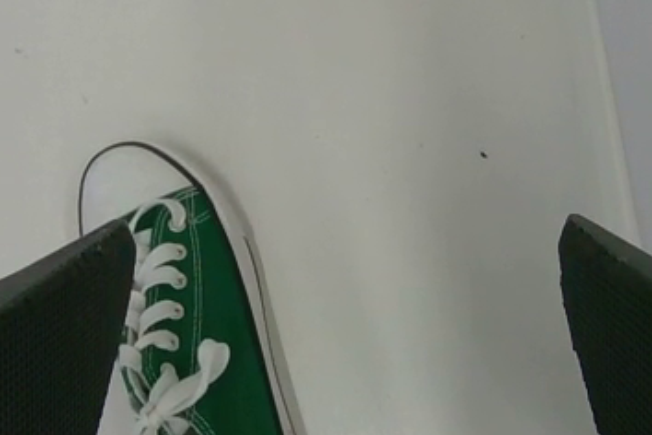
how much to nudge the hand left or right for the shoe at column 218, row 424
I need it in inches. Return JSON. Count right as positive.
Answer: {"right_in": -2.4}
Determine the axial distance between the fingertips and the shoe at column 218, row 424. I need it in inches. Return JSON.
Answer: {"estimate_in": 1.4}
